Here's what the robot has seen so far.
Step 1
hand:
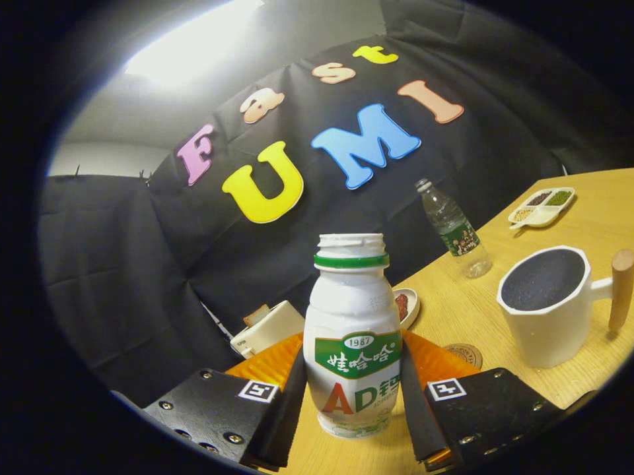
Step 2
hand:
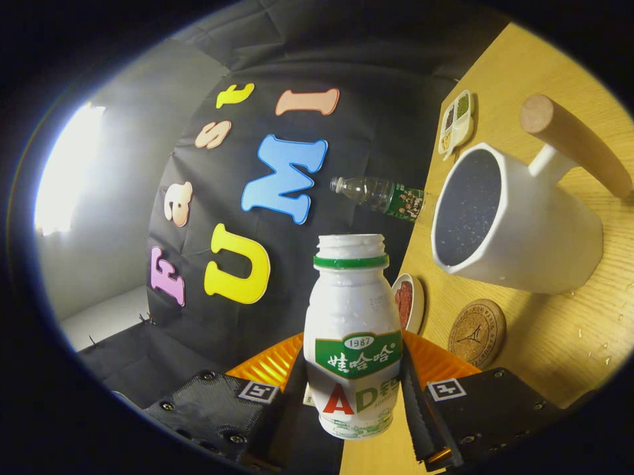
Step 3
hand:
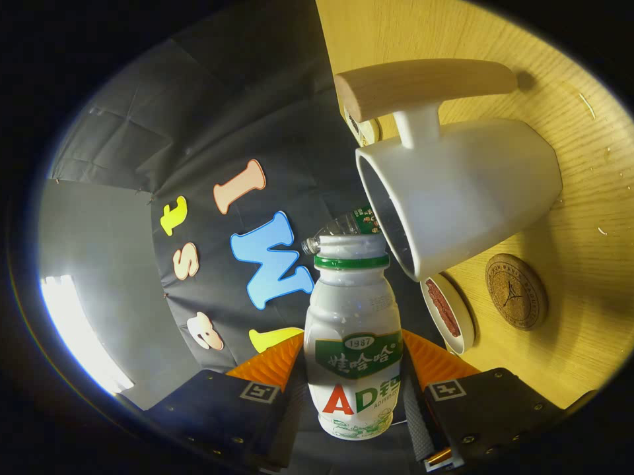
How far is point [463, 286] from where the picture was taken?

30.6cm

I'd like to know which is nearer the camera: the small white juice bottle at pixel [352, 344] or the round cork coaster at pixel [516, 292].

the small white juice bottle

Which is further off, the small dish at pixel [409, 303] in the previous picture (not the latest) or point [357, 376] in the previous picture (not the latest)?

the small dish at pixel [409, 303] in the previous picture (not the latest)

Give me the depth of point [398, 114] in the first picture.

68.1cm

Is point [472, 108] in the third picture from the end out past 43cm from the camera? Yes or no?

yes

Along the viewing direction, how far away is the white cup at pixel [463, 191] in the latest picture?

7.6cm

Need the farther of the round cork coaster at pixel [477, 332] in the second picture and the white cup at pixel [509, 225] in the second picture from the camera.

the round cork coaster

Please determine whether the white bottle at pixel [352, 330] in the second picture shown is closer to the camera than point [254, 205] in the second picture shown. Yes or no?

yes

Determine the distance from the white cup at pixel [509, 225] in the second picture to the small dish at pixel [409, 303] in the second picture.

31.4cm

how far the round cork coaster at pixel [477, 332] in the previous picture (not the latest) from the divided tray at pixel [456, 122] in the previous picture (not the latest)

55.0cm

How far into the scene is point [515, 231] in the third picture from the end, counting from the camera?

39.8cm

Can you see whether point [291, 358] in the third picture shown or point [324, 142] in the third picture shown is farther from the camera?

point [324, 142] in the third picture shown

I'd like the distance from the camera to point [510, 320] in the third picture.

16.0cm

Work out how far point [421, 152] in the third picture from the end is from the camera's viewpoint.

67.2cm

